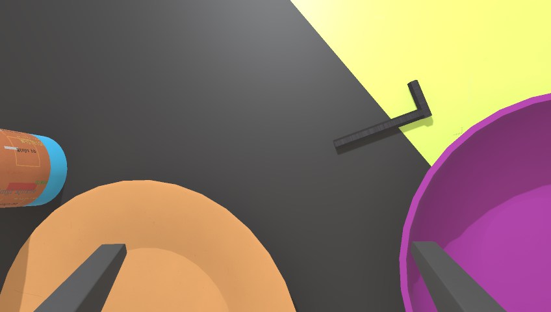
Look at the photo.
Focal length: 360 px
TCP lateral offset to the surface at (242, 92) ... left by 0.02 meters
TCP lateral offset to the hex key ... right by 0.07 meters
TCP lateral offset to the surface at (54, 127) ... left by 0.16 meters
TCP lateral offset to the surface at (162, 51) ... left by 0.07 meters
remaining stroke from the jaw tips to the hex key ... 0.12 meters
